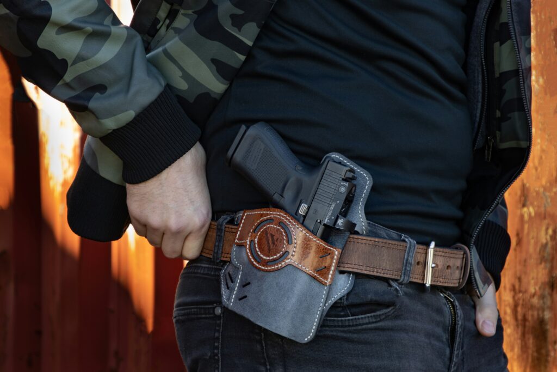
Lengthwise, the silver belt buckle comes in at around 0.06 metres.
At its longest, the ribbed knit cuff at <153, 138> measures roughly 0.10 metres.
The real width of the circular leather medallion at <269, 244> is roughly 0.06 metres.
